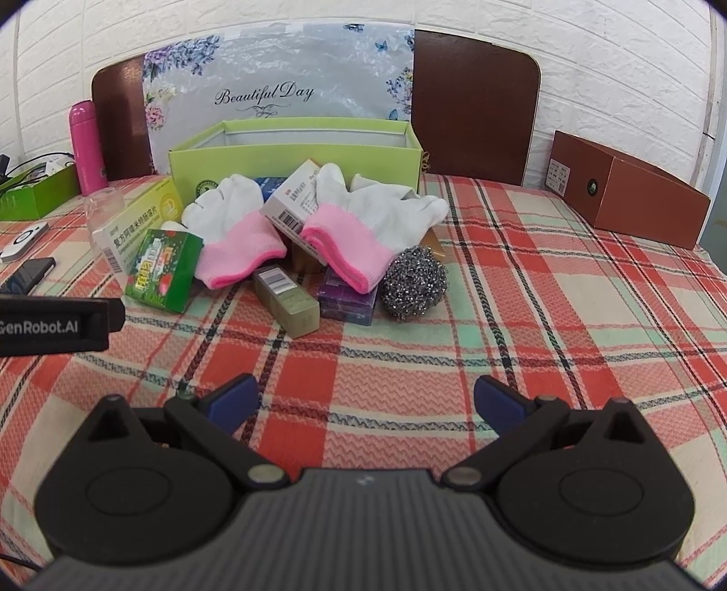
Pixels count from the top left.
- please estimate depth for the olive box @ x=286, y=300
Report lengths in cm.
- ~22.1 cm.
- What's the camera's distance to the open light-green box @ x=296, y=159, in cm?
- ~31.8 cm.
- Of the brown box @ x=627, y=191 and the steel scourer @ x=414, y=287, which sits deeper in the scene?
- The brown box.
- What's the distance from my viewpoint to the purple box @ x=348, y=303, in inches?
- ~9.1 in.
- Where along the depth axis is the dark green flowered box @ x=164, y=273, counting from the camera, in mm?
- ~226 mm.
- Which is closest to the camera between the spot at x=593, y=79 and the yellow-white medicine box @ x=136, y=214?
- The yellow-white medicine box @ x=136, y=214.
